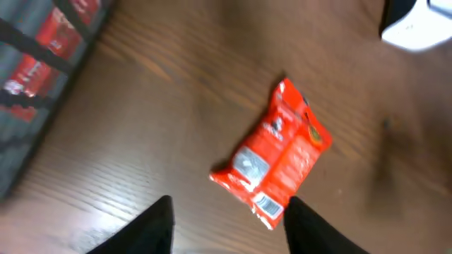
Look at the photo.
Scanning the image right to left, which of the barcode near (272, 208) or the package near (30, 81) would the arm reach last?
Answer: The package
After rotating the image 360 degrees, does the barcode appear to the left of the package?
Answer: No
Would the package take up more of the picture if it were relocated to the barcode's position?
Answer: No
